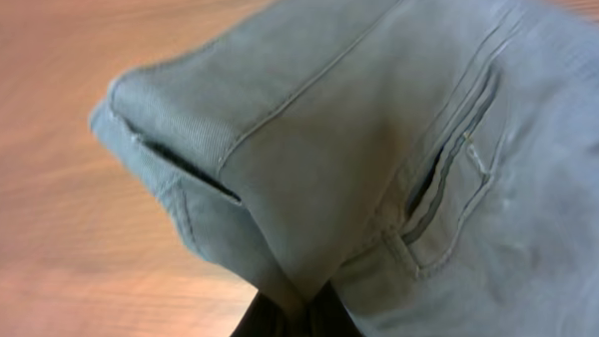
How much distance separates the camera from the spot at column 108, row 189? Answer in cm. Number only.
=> 26.0
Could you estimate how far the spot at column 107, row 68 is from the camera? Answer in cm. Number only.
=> 25.1
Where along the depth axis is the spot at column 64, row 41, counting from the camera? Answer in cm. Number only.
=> 25.5
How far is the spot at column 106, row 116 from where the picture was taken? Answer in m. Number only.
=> 0.251
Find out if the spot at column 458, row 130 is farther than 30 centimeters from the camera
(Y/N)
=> N.
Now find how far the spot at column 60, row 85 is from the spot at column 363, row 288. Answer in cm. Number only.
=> 28.6
